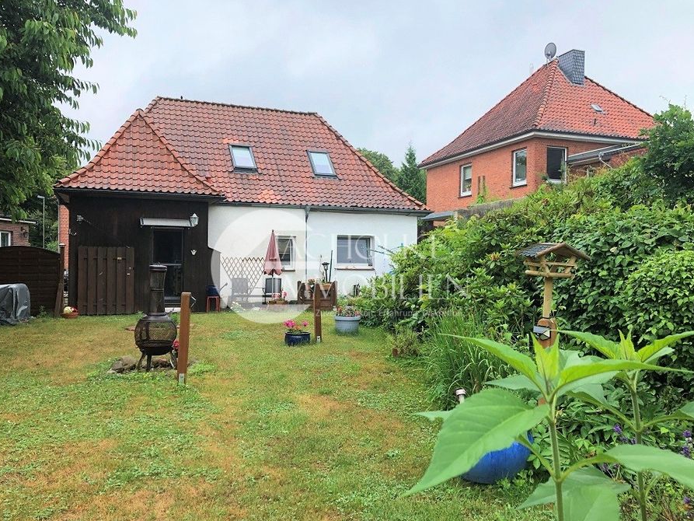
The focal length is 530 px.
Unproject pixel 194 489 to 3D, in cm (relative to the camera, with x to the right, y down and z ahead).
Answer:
(-106, 159, 364)

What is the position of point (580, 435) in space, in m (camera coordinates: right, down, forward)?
(1.81, 1.36, 4.10)

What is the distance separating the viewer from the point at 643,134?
8272 millimetres

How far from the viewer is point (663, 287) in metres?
4.37

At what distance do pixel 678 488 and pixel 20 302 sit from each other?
1266cm

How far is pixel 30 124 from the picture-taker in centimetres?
850

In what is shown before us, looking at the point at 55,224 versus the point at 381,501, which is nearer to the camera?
the point at 381,501

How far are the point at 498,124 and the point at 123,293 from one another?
1610 centimetres

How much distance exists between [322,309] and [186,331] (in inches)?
318

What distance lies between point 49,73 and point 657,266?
341 inches

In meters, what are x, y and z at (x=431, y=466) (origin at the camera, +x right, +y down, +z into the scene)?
(0.11, 0.27, 0.69)

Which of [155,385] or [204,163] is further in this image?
[204,163]

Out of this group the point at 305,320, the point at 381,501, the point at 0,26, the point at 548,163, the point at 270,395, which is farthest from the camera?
the point at 548,163

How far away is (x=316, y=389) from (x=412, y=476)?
248cm

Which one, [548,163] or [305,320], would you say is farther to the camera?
[548,163]

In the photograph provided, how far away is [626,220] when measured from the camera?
17.8 ft

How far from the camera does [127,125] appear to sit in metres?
14.4

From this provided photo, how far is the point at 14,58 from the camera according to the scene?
793 cm

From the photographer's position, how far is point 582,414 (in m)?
4.18

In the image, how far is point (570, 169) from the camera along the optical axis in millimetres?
18333

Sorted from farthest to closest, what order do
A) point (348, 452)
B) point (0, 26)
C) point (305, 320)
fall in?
point (305, 320) > point (0, 26) > point (348, 452)

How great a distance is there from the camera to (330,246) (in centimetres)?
1630

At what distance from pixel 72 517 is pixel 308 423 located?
2194 mm
